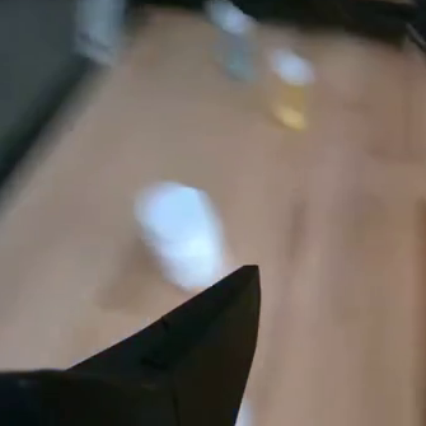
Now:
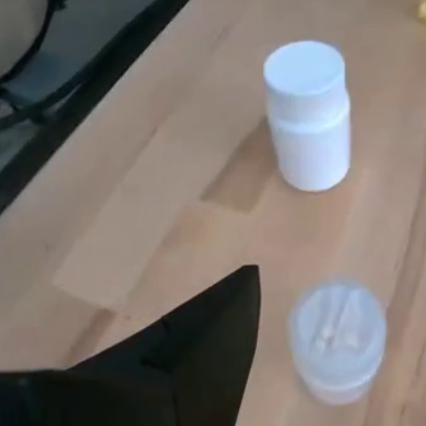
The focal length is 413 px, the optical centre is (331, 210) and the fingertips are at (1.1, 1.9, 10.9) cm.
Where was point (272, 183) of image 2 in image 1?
[156, 287]
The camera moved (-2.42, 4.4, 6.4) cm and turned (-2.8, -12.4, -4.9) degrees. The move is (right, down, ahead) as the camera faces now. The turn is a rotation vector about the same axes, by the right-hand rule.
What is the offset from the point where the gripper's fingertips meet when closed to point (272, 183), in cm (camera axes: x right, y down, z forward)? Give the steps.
In image 1: (156, 287)
Lens distortion: small
Without the rotation = (156, 287) rotated by (2.8, 12.4, 4.9) degrees = (250, 252)
Parallax in y = 252 − 183 = 69 px
Pixels from centre = 252 − 210 = 42 px
Depth = (focal length × move down − pixels from centre × move ahead) ÷ parallax = (413 × 4.4 − 42 × 6.4) ÷ 69 = (1817.2 − 268.8) ÷ 69 = 1548.4 ÷ 69 = 22.4 cm
Right of the camera = (x − centre x) × depth ÷ focal length = (272 − 331) × 22.4 ÷ 413 = -3.2 cm
Down from the camera = (y − centre y) × depth ÷ focal length = (183 − 210) × 22.4 ÷ 413 = -1.5 cm
Offset = (right, down, depth) − fingertips = (-3.2, -1.5, 22.4) − (1.1, 1.9, 10.9) = (-4.3, -3.4, 11.5) cm
If I closed now, would that point be between the fingertips? no
